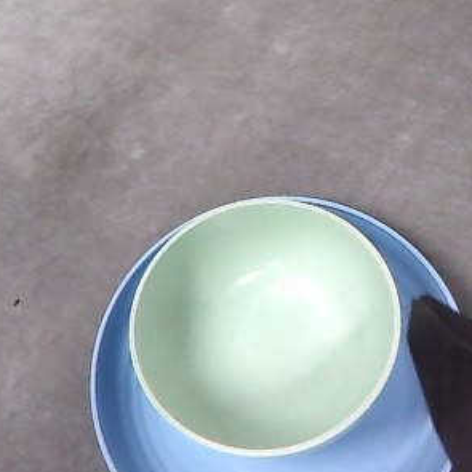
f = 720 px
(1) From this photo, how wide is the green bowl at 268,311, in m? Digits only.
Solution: 0.133
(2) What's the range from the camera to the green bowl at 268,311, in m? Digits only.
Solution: 0.414
